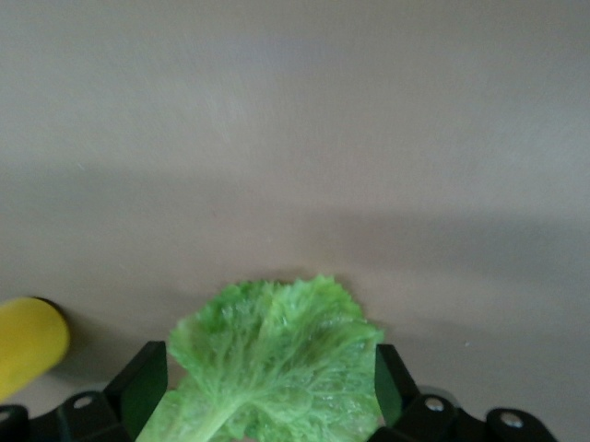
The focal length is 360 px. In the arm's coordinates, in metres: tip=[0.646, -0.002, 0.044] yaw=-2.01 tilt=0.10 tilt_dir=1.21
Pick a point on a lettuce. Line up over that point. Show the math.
Lettuce: pixel (277, 364)
Going straight down, the gripper lands at: (283, 324)
Offset right in the image ~ -0.003 m
Offset up in the image ~ -0.022 m
Image right, in the arm's axes = (cos(yaw), sin(yaw)) = (cos(-2.01), sin(-2.01)) = (-0.425, -0.905)
Image up, in the arm's axes = (-sin(yaw), cos(yaw)) = (0.905, -0.425)
Move = offset right * image right + offset up * image up = -0.003 * (-0.425, -0.905) + (-0.022) * (0.905, -0.425) = (-0.019, 0.012) m
Goal = tip + move = (0.646, -0.002) + (-0.019, 0.012) = (0.627, 0.010) m
Length of the move = sqrt((-0.019)**2 + 0.012**2) = 0.022 m
Lined up to begin with (within 0.02 m)? 0.022 >= 0.02, so no
